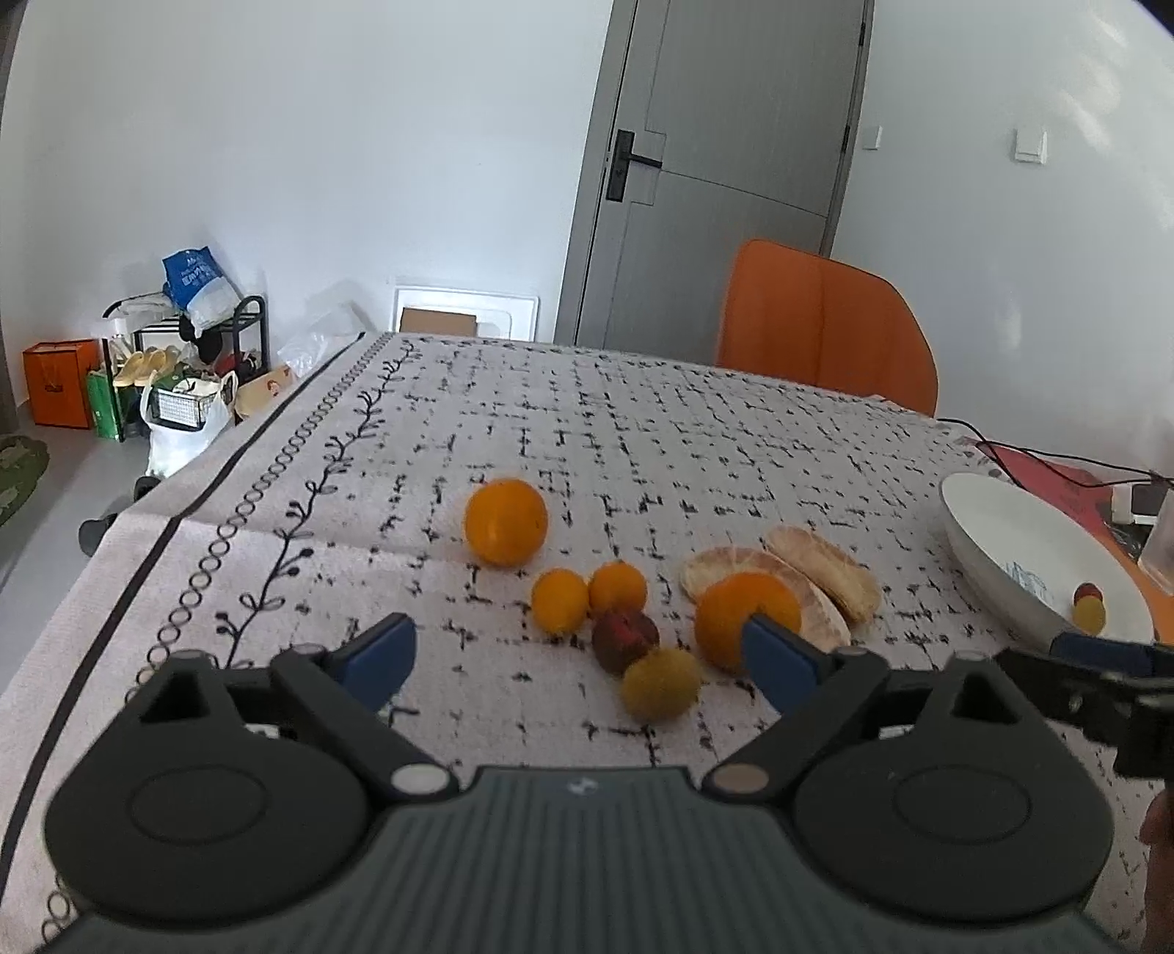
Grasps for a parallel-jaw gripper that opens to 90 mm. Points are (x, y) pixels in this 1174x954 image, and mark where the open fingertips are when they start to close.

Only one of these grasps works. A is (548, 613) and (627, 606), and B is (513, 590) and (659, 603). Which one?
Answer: B

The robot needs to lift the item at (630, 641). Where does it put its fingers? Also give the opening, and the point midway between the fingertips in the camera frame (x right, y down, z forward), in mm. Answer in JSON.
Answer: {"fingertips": [[576, 657], [671, 637]], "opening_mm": 41, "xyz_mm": [16, 60, 202]}

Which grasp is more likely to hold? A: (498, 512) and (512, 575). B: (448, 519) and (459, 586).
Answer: A

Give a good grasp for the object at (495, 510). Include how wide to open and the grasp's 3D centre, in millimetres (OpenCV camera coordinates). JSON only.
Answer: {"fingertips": [[445, 560], [558, 523]], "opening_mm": 61, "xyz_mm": [-35, 22, 243]}

